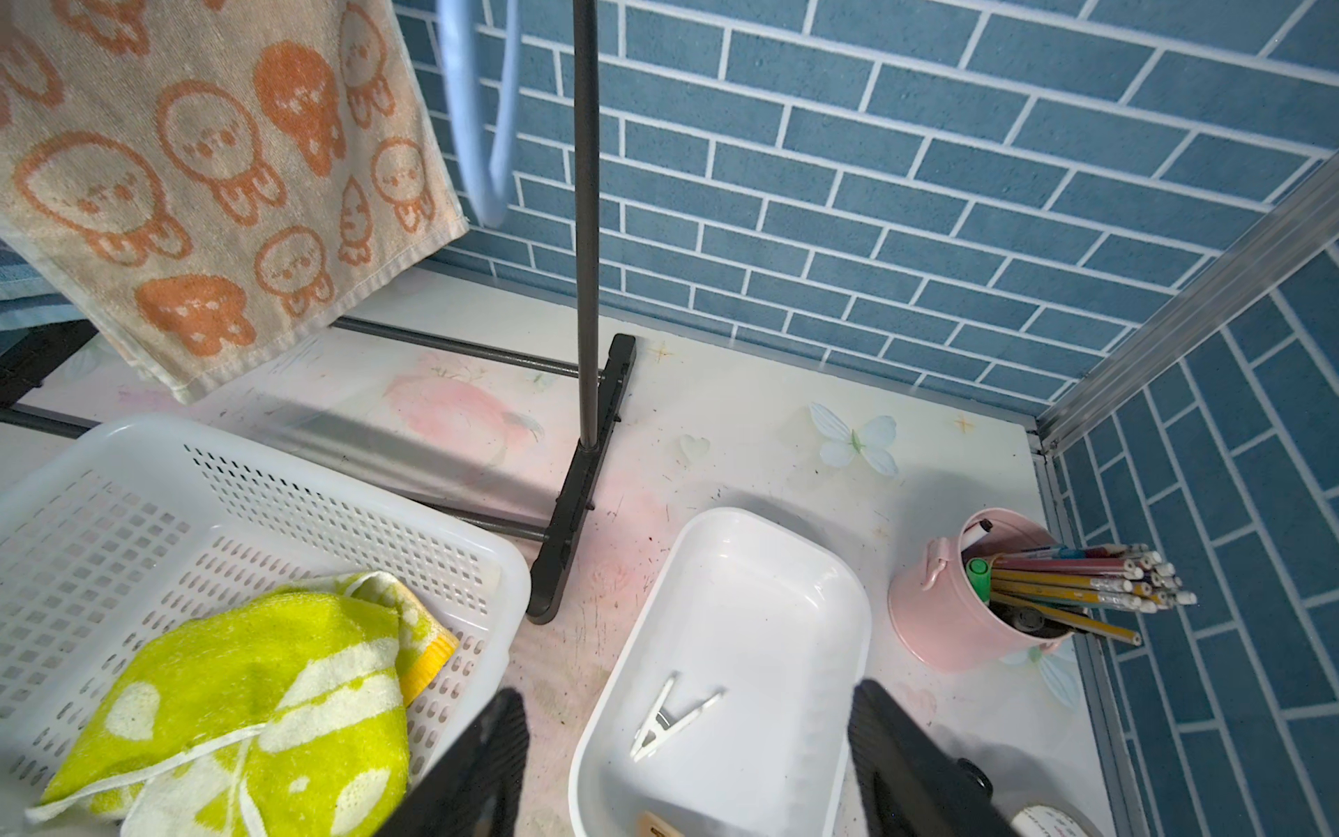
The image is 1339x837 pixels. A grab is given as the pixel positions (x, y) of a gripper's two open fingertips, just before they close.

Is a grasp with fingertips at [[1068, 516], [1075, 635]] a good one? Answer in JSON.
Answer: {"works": false, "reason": "slips"}

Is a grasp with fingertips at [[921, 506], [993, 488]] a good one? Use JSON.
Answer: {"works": false, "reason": "misses"}

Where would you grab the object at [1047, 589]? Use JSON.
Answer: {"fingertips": [[1089, 529], [1114, 658]]}

